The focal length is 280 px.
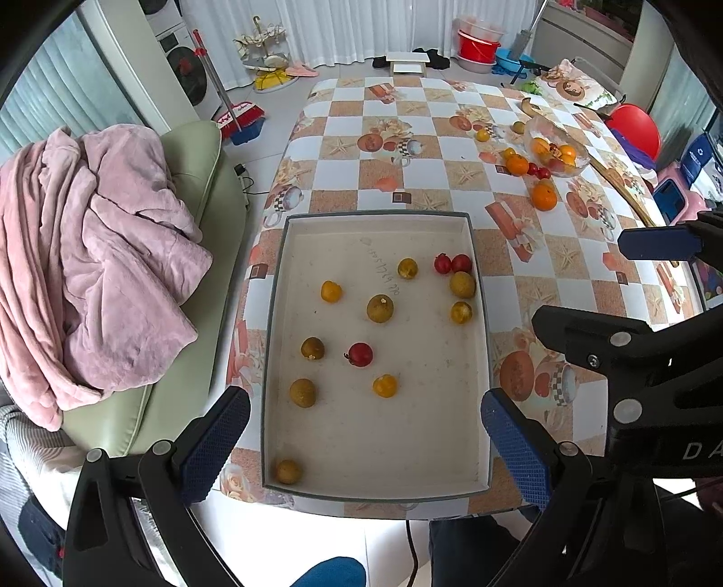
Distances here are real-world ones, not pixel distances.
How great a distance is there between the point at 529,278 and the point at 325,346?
0.818 ft

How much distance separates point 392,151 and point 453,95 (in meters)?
0.262

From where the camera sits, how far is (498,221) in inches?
12.67

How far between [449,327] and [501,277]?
0.092 metres

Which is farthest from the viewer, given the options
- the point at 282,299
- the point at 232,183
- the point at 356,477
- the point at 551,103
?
the point at 232,183

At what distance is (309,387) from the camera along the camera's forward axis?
251 mm

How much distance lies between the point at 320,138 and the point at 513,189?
31.8cm

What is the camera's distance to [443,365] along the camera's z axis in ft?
0.875

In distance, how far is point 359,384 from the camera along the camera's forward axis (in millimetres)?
267

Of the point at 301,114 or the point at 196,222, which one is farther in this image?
the point at 196,222

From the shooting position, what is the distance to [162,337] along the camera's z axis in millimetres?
455

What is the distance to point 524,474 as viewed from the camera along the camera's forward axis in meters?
0.067

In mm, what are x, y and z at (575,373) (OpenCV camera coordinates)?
(245, 75, 248)

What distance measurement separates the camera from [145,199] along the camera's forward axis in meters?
0.369

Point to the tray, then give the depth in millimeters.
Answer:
(479,288), 263 millimeters

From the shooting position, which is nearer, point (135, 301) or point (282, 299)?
point (282, 299)

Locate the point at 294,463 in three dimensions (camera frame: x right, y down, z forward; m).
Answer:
(-0.067, 0.150, 0.233)

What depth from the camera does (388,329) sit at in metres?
0.283
